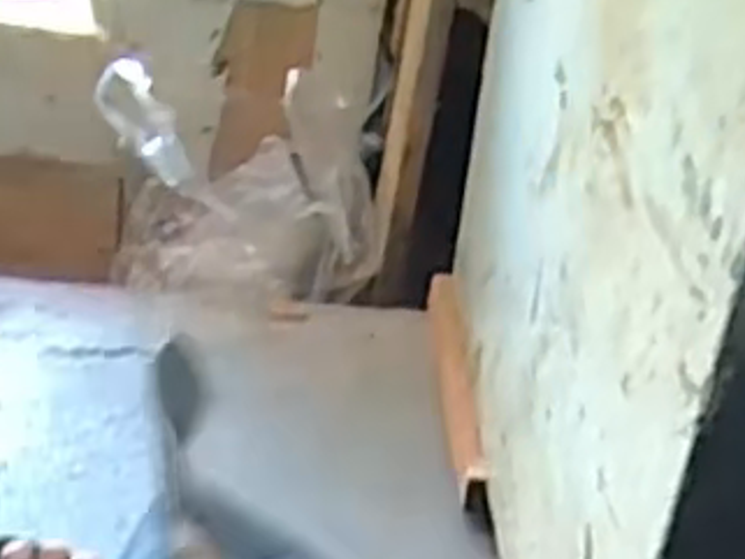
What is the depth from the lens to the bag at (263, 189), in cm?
124.2
